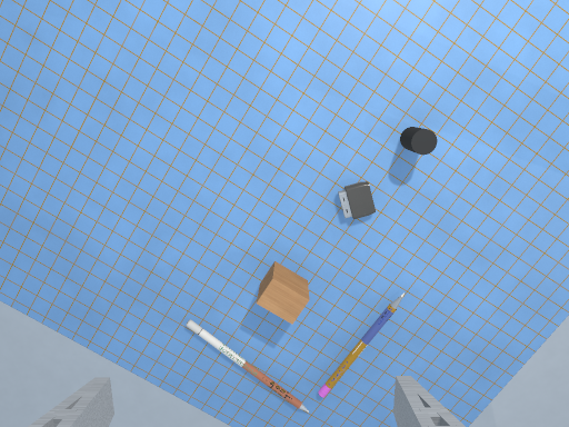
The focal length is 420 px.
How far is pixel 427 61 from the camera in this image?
33.3 cm

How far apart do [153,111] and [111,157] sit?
0.054 metres

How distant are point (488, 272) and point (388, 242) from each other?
9.4 cm

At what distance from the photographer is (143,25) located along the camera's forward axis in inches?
13.03

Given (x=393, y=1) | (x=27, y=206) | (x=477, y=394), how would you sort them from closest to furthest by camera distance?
(x=393, y=1) < (x=27, y=206) < (x=477, y=394)

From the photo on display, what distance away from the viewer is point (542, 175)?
353 mm

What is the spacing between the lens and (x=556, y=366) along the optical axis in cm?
141.6

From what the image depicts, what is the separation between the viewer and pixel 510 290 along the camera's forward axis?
0.379 metres

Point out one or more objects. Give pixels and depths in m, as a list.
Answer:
- pen (359, 347): 0.388 m
- plug (357, 200): 0.351 m
- cylinder (418, 140): 0.314 m
- block (283, 293): 0.341 m

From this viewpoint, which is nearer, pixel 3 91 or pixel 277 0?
pixel 277 0

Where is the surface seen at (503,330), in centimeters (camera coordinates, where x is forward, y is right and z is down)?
(38.9, 20.2, 10.8)

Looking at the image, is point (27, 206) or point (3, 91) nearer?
point (3, 91)

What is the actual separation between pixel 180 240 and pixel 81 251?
90 mm

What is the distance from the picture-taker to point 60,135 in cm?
35.4

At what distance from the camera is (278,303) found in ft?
1.128

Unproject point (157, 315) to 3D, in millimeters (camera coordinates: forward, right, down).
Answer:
(393, -118, 94)

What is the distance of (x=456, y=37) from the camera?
328 millimetres

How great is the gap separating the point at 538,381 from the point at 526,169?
4.599 ft
